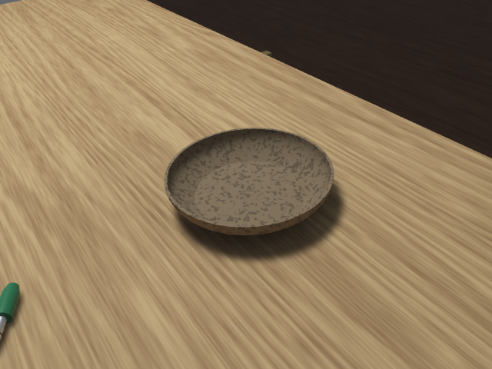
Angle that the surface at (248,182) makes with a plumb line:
90 deg
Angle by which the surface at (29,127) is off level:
0 deg
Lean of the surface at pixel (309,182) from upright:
59 deg
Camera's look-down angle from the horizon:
37 deg
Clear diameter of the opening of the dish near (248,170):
137 millimeters
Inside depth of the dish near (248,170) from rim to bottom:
24 millimeters
